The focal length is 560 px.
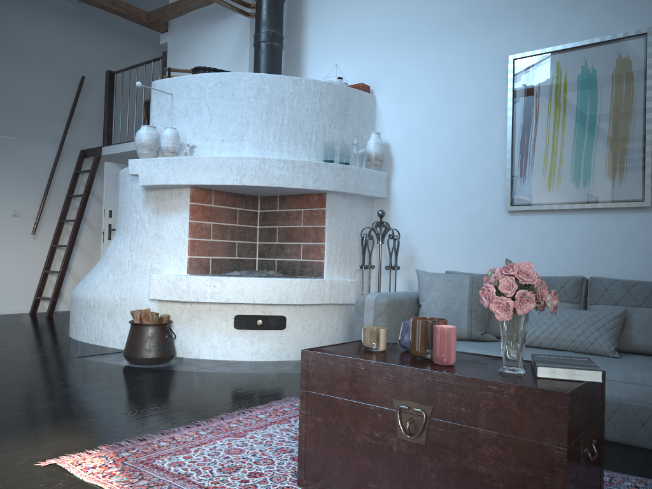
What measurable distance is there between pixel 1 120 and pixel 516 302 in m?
7.33

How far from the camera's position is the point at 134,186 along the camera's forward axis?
16.2ft

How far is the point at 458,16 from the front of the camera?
4.62 metres

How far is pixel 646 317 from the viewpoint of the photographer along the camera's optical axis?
3106mm

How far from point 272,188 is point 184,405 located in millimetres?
1971

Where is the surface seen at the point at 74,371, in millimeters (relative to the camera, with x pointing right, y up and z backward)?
(-1718, -866, -3851)

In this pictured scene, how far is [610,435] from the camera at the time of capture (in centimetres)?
265

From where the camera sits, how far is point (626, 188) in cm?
377

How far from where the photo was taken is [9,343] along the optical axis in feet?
16.1

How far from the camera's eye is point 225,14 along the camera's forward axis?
20.1 ft

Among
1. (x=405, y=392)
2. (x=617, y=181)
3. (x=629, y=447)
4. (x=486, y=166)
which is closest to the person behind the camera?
(x=405, y=392)

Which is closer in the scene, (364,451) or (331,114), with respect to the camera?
(364,451)

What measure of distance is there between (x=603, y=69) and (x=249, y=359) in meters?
3.34

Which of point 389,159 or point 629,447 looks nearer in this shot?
point 629,447

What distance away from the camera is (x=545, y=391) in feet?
4.94

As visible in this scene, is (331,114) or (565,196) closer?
(565,196)

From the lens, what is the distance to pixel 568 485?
1480 millimetres

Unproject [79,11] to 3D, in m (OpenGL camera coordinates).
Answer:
(-3.43, 3.24, -7.87)

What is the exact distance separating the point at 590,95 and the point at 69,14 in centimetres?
692

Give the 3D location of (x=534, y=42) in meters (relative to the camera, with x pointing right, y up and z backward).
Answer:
(1.56, 1.51, -4.22)

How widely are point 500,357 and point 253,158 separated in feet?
9.41

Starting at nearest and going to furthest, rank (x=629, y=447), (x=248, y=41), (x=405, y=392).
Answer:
(x=405, y=392) → (x=629, y=447) → (x=248, y=41)

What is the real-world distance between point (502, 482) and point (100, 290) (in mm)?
4262
